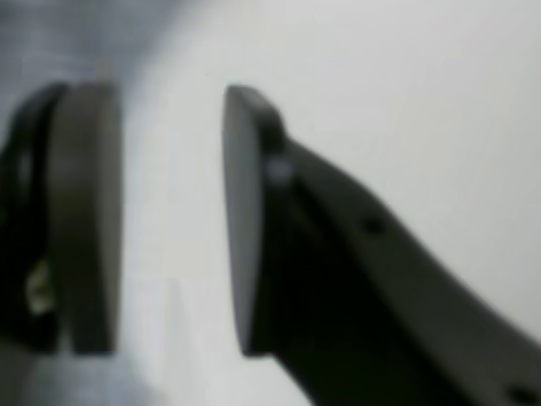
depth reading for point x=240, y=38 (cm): 18.7
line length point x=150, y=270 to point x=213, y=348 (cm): 3.4
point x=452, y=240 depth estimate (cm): 21.6
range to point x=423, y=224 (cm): 21.3
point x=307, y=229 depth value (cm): 8.8
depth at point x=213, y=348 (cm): 20.6
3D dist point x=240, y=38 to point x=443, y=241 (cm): 9.3
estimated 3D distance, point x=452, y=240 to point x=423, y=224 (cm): 1.1
